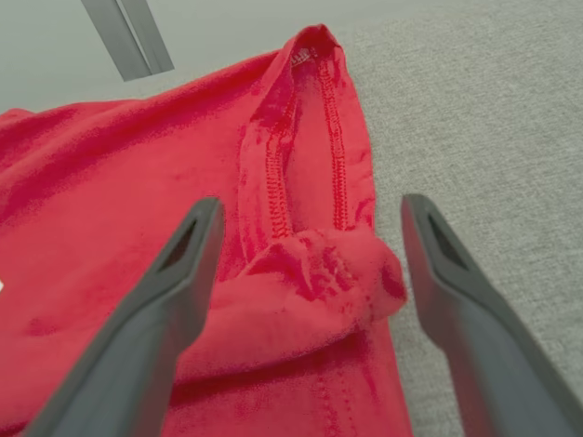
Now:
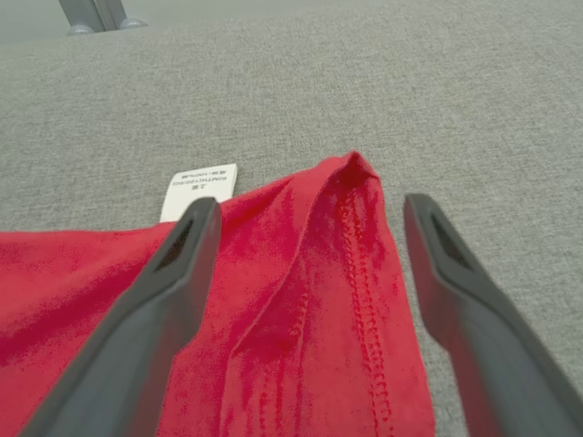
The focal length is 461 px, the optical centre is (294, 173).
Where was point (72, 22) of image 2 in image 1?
[127, 82]
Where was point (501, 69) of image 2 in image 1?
[550, 41]
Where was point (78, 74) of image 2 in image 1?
hidden
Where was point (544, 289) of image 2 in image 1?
out of view
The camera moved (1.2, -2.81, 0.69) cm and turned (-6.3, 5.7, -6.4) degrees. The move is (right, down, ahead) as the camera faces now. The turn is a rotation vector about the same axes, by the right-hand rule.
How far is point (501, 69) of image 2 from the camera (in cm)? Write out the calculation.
Same point in image 1: (550, 41)
Lens distortion: small
Without the rotation = (550, 41) rotated by (6.3, -5.7, 6.4) degrees = (516, 19)
Parallax in y = 19 − 69 = -50 px
Pixels from centre = 19 − 173 = -154 px
Depth = (focal length × move down − pixels from centre × move ahead) ÷ parallax = (461 × (-2.81) − (-154) × 0.69) ÷ (-50) = (-1295.41 − (-106.26)) ÷ (-50) = -1189.15 ÷ (-50) = 23.8 cm
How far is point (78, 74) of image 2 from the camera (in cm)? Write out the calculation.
Same point in image 1: hidden, so can't triangulate
Estimated depth ≈ 26.3 cm
